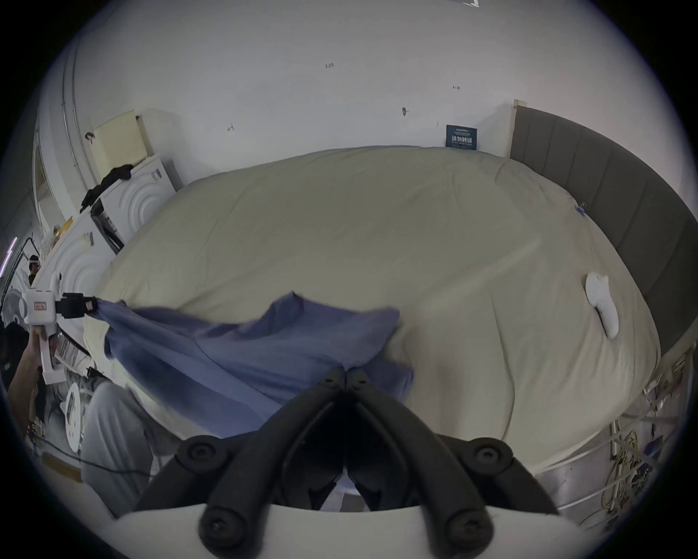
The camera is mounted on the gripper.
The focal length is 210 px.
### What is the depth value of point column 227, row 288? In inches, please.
Maybe 12.9 inches.

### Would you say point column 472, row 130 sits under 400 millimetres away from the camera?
no

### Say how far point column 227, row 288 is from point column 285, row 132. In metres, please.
Around 1.015 metres.

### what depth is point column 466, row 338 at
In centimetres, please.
22.5 centimetres from the camera.

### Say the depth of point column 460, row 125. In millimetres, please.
769 millimetres, roughly.

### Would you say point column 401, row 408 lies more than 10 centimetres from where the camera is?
no

